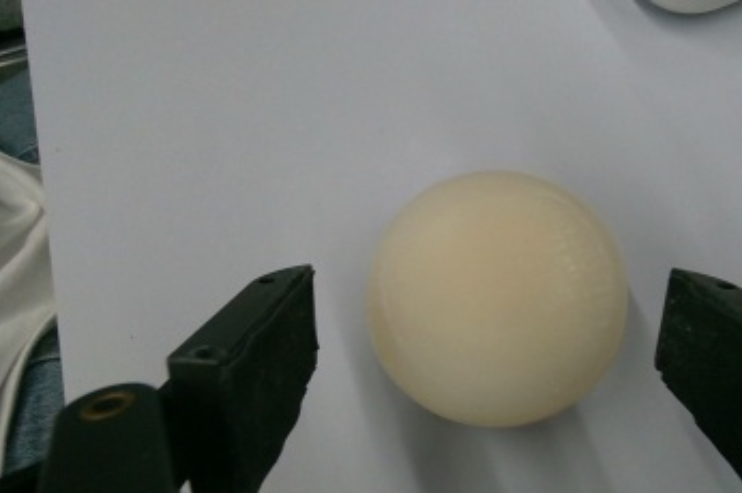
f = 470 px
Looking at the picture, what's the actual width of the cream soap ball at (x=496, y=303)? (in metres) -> 0.064 m
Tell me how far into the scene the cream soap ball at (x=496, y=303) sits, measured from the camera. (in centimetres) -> 10.8 cm
